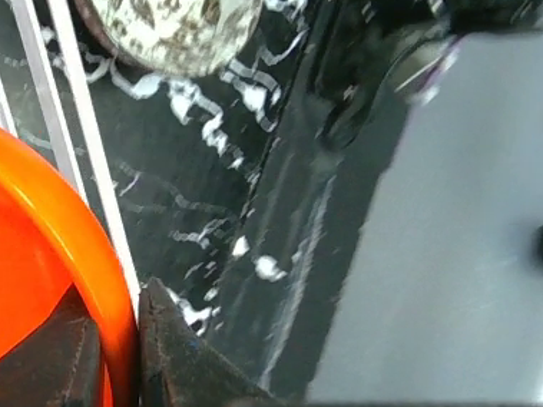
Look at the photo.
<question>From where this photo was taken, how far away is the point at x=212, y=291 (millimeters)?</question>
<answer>Close to 419 millimeters.</answer>
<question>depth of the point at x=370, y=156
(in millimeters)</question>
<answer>523 millimeters, roughly.</answer>
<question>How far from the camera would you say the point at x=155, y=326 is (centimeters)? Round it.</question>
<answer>Around 10 centimeters.</answer>
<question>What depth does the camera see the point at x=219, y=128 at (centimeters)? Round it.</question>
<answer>It's roughly 41 centimeters from the lens.</answer>
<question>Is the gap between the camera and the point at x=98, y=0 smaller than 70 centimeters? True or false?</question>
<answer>True.</answer>
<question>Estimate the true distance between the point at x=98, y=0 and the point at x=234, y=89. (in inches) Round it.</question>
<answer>5 inches</answer>
